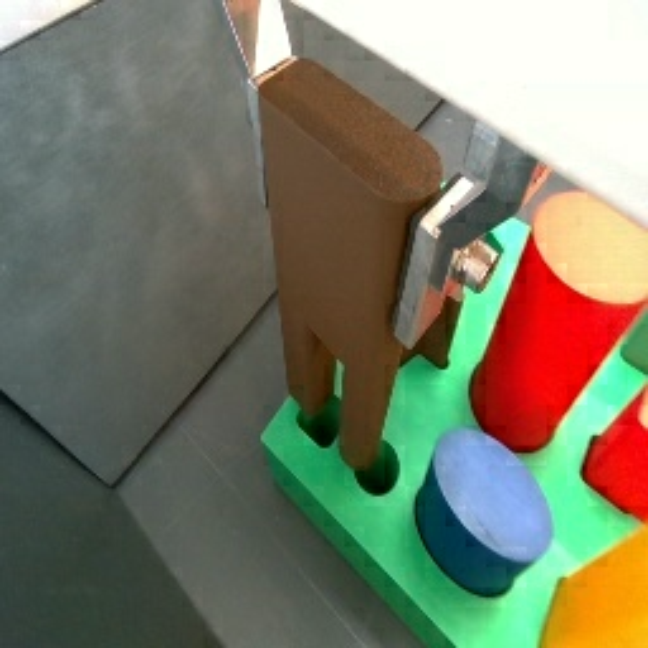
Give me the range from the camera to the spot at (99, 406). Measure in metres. It's 0.275 metres away.
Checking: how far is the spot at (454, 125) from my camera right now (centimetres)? It's 46.4 centimetres away.
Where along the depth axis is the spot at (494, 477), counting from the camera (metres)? The depth is 0.170 metres.
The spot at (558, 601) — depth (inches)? Roughly 7.3 inches.
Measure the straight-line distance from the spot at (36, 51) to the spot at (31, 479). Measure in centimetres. Approximately 20.4 centimetres.
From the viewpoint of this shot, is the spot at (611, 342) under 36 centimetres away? Yep.
